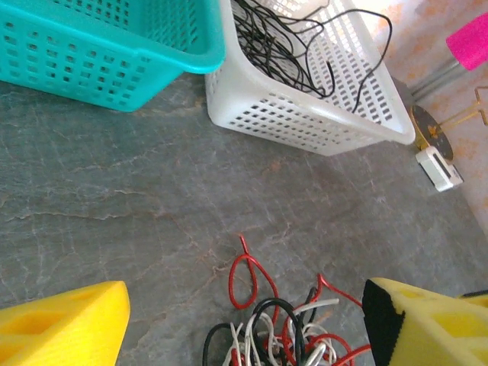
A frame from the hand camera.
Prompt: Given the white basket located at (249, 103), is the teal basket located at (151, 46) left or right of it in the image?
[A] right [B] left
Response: [B]

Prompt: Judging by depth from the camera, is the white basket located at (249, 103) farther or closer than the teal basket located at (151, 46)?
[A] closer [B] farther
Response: [B]

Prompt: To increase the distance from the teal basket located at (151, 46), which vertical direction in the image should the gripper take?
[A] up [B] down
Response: [B]

